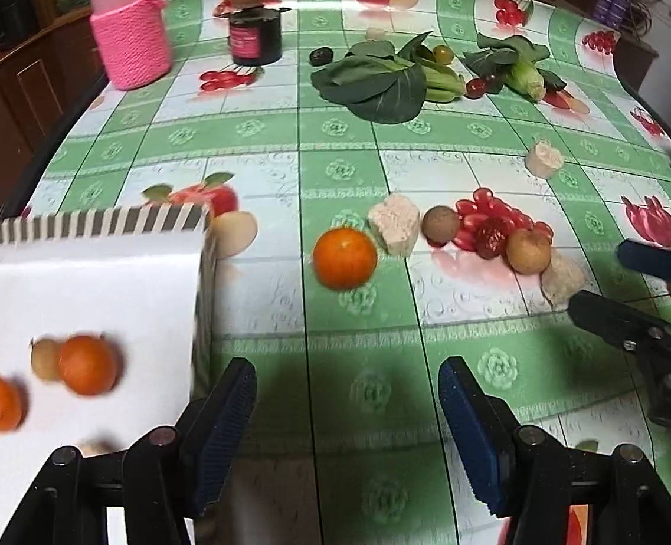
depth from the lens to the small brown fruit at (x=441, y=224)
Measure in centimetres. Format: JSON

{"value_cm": 20.1}

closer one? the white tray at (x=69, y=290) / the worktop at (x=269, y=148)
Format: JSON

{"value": "white tray"}

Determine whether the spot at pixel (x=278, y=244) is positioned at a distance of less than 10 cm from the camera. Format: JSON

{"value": false}

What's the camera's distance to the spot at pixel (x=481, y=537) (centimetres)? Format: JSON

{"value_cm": 12.3}

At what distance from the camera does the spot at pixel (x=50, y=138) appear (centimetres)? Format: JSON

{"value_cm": 26.6}

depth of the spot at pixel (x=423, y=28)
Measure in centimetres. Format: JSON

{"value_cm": 41.2}

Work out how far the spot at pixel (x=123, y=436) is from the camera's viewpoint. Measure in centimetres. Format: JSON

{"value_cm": 14.1}

